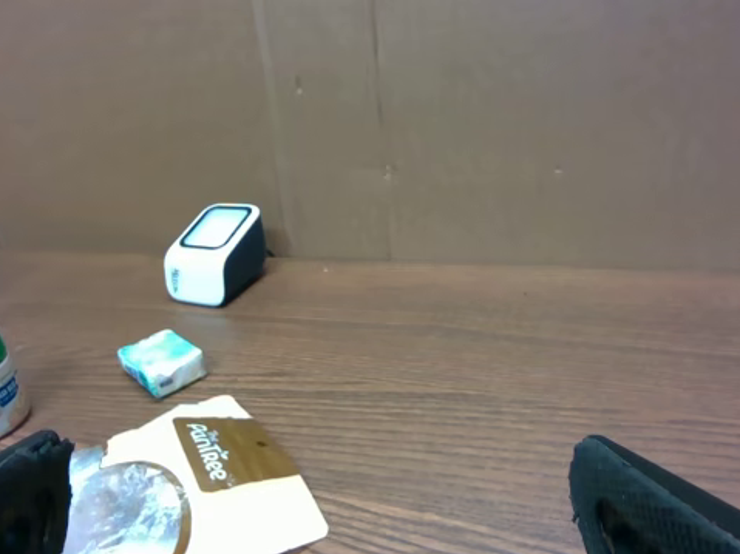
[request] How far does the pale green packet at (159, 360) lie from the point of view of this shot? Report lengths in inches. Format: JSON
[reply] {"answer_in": 17.3}
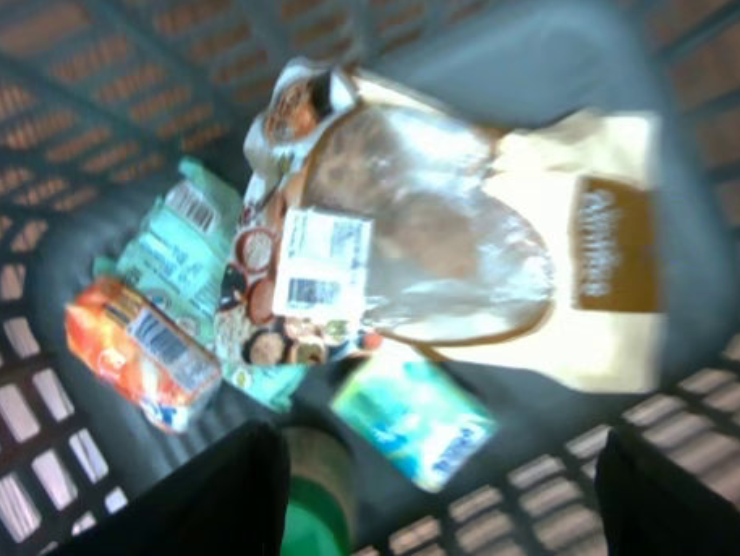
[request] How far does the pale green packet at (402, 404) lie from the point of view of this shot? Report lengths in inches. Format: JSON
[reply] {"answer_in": 11.0}
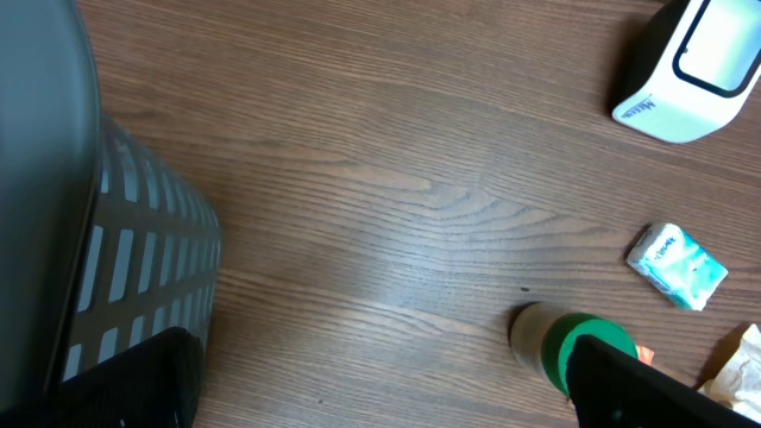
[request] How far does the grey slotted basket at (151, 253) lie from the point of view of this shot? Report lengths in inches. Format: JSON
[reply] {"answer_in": 6.8}
